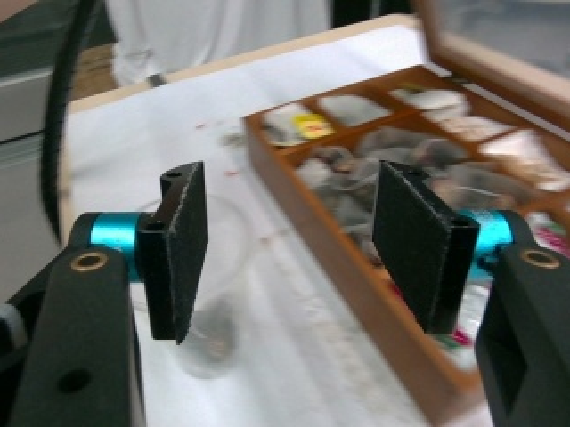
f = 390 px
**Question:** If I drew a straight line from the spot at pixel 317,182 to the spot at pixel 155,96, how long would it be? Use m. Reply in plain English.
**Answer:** About 0.302 metres.

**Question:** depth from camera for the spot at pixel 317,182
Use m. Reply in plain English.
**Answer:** About 0.290 metres.

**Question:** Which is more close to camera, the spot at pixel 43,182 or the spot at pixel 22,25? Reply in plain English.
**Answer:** The spot at pixel 43,182, by the look of it.

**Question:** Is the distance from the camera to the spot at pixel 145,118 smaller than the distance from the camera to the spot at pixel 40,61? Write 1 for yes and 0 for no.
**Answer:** 1

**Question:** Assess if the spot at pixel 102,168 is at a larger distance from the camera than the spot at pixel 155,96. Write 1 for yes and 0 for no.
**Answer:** 0

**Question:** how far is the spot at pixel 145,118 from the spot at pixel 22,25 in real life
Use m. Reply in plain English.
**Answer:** About 2.279 metres, straight-line.

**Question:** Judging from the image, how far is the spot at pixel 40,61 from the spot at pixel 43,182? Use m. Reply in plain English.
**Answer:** Roughly 2.379 metres.

